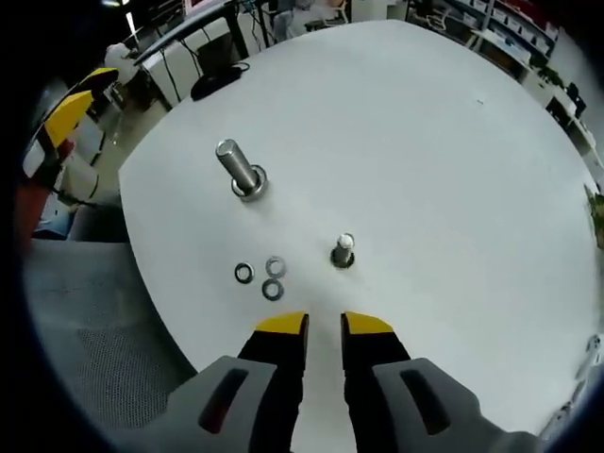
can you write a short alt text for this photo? a gripper with yellow-tipped fingers hovers over bolts and small rings on a white table.
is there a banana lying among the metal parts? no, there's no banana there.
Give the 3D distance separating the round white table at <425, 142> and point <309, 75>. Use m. 0.224
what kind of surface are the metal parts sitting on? they're on a smooth white tabletop.
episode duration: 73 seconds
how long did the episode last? the episode lasted 73 seconds.
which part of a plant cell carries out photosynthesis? the chloroplast
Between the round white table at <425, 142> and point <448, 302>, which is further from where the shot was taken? round white table at <425, 142>
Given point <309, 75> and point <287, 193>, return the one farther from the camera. point <309, 75>
